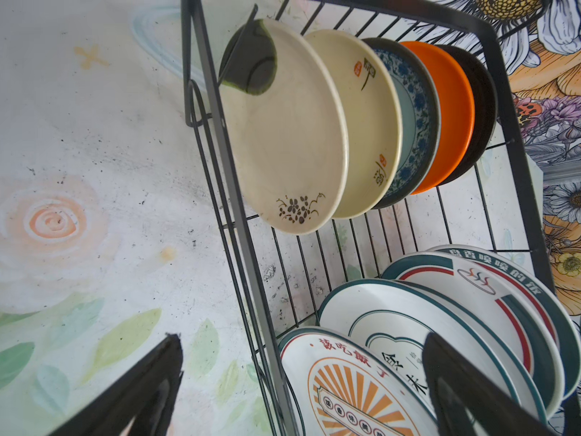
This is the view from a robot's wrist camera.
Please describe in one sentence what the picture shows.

A black wire rack holding several upright dishes, including cream, blue-patterned, orange and dark ones as well as white ones with printed designs, stands on a pale surface with a floral pattern, with dark gripper fingers at the bottom edge.

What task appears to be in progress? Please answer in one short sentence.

The gripper appears to be handling dishes at a drying rack.

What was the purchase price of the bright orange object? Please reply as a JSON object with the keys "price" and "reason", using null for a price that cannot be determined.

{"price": null, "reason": "The purchase price cannot be determined from the photo."}

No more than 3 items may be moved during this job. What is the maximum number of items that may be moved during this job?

3 items

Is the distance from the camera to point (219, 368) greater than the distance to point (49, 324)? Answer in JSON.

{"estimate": true}

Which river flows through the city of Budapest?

The Danube

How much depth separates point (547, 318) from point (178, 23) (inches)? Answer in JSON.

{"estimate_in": 2.7}

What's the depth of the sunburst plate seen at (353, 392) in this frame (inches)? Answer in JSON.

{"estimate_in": 7.6}

